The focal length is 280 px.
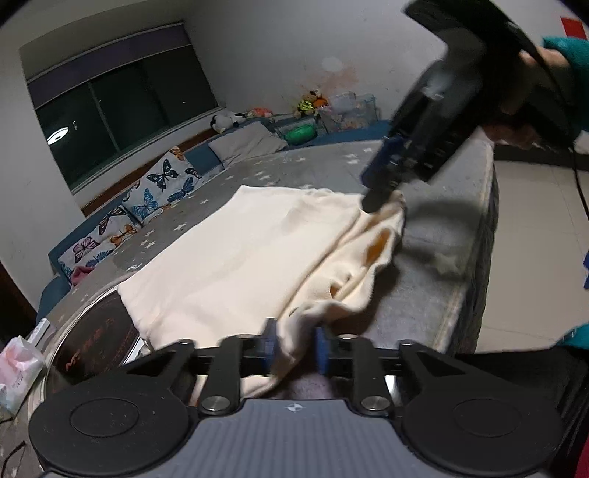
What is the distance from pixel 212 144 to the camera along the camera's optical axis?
80.36 inches

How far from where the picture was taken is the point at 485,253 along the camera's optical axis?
204 mm

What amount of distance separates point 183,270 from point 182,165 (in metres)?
1.819

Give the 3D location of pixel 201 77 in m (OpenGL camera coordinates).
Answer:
(-1.129, 2.165, -2.596)

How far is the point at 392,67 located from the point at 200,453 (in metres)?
2.223

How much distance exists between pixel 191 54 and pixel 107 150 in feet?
5.057

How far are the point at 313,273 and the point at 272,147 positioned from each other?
2185 mm

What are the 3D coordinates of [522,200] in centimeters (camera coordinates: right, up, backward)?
(139.9, 36.2, -123.2)

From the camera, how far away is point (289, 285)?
206 mm

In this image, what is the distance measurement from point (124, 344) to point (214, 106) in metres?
3.308

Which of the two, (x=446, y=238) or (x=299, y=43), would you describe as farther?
(x=299, y=43)

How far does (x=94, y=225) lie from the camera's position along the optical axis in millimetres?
1449

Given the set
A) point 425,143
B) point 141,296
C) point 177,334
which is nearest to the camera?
point 425,143

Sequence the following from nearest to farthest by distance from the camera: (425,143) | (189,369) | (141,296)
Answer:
(189,369) < (425,143) < (141,296)

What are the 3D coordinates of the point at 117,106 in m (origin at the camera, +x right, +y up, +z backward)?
(-1.803, 1.542, -2.000)

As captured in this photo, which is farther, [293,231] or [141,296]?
[141,296]

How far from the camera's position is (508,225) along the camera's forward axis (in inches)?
44.89

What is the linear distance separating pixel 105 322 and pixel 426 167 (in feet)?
1.322

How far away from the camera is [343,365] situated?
3.93 inches

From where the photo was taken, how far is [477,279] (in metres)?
0.181

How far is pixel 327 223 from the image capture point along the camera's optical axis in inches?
10.27

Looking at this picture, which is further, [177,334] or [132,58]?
[132,58]

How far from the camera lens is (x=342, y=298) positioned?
0.185 metres
